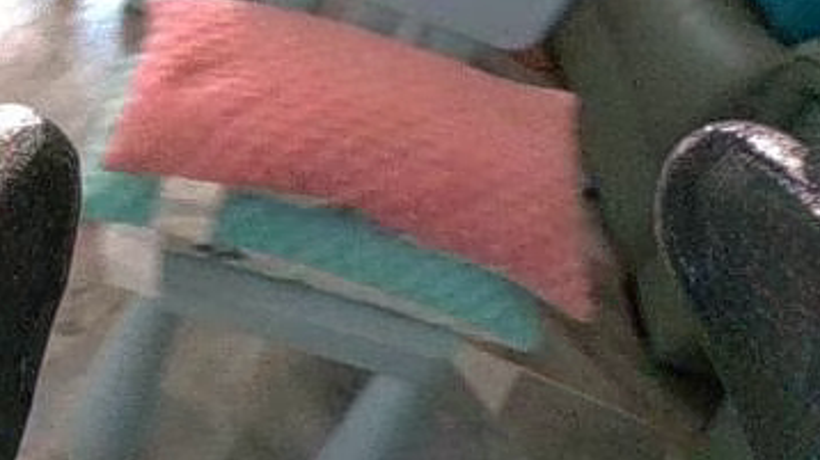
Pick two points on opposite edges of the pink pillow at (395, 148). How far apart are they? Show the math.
Physical size ≈ 40.6 cm
Opposite edges: (140, 66), (580, 207)
Size in pixels = √((580 − 140)² + (207 − 66)²) = 462 px
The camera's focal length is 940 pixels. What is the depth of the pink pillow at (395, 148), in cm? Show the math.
Depth = focal length × physical size / size in pixels = 940 × 40.6 / 462 = 82.6 cm
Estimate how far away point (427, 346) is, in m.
0.836
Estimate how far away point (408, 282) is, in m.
0.815
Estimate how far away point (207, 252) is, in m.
0.807
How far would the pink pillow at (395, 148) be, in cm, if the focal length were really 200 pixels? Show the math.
Depth = focal length × physical size / size in pixels = 200 × 40.6 / 462 = 17.6 cm
